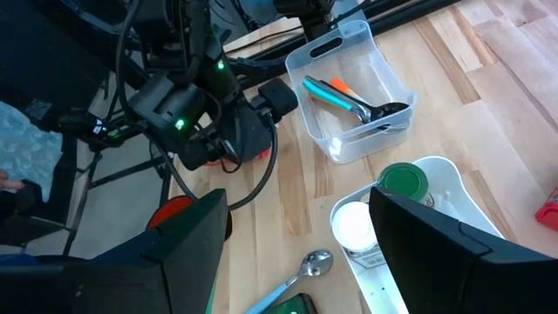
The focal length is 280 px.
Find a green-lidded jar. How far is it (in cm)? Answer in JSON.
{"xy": [402, 179], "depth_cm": 26.1}
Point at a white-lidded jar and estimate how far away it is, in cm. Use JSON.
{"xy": [351, 223], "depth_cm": 26.1}
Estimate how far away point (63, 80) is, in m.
2.60
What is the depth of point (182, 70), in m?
0.28
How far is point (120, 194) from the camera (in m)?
1.99
